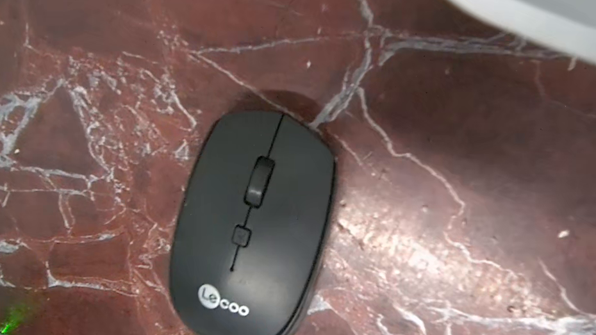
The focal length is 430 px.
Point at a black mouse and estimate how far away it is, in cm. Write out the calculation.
Position in the image: (259, 191)
Edges: (178, 215), (322, 247)
Span in the image = √((322 - 178)² + (247 - 215)²) = 148 px
Real span ≈ 5.6 cm
Depth = focal length · real span / span in the image = 430 · 5.6 / 148 = 16.3 cm
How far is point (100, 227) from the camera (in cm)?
20.5
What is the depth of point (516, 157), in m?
0.16
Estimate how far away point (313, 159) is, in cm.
15.8
